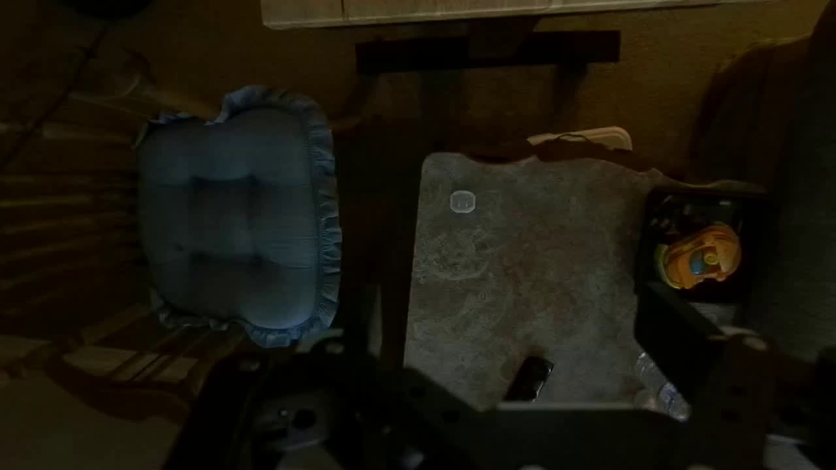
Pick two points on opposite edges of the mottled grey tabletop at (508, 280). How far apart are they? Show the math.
Physical size ~ 36.0 cm
Endpoints: (411, 272), (633, 291)
Apparent size = sqrt((633 - 411)**2 + (291 - 272)**2) = 223 px
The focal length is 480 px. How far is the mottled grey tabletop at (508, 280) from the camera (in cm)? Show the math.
Distance from the camera = focal length * physical size / apparent size = 480 * 36.0 / 223 = 77.5 cm
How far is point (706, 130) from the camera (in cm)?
125.6
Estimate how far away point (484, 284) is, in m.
0.791
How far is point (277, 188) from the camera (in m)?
0.897
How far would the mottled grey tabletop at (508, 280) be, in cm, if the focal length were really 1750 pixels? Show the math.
Distance from the camera = focal length * physical size / apparent size = 1750 * 36.0 / 223 = 282.5 cm
